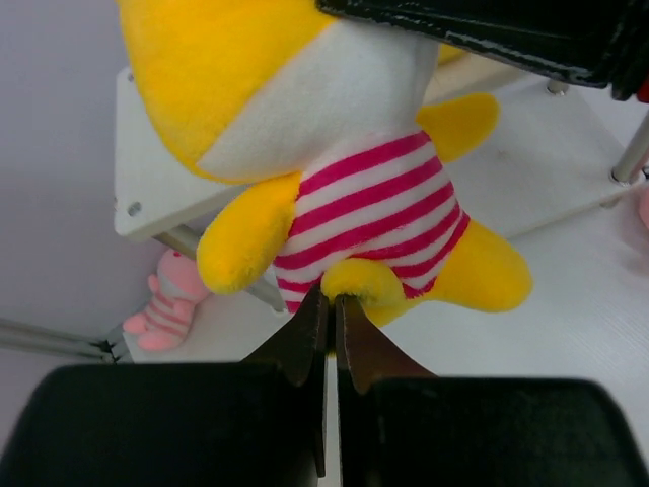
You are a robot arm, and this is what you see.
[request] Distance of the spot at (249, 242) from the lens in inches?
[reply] Estimated at 5.2 inches.
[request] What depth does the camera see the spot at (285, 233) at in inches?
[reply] The camera is 5.7 inches from the spot at (285, 233).
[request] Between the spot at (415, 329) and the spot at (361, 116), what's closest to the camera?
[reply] Looks like the spot at (361, 116).
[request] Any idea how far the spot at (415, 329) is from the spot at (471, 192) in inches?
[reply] Roughly 7.9 inches.
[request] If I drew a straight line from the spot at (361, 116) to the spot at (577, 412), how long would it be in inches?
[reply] roughly 4.4 inches
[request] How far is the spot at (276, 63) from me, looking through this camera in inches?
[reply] I'd say 4.5 inches.
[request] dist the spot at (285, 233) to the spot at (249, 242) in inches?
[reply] That's roughly 0.6 inches.
